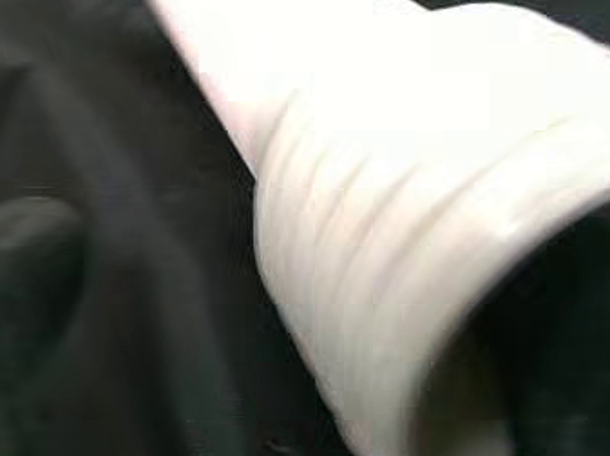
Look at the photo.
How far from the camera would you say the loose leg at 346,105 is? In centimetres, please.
About 8.5 centimetres.

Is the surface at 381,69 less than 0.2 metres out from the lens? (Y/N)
Y.

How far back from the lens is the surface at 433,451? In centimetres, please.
About 8.2 centimetres.

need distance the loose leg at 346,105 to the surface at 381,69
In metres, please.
About 0.006 metres.

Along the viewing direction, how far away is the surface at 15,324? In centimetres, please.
About 7.1 centimetres.

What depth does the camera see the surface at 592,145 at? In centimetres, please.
About 6.6 centimetres.

